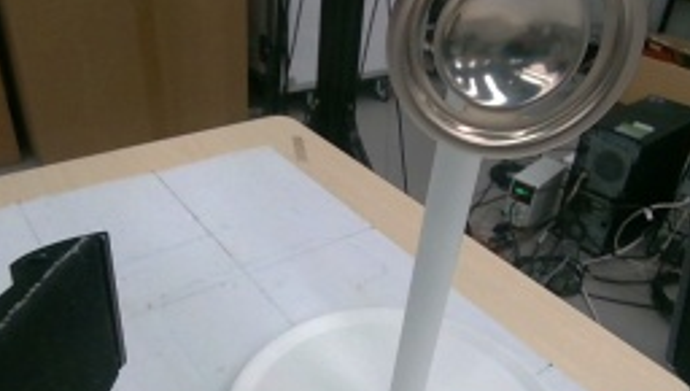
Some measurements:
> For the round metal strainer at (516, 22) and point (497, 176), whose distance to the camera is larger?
I'd go with point (497, 176).
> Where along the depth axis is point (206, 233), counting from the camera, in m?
I'd estimate 0.504 metres.
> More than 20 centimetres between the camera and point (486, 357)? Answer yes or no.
yes
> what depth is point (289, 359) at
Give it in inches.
It's 14.4 inches away.
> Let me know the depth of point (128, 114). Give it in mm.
1846 millimetres.
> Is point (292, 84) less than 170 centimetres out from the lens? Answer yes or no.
no
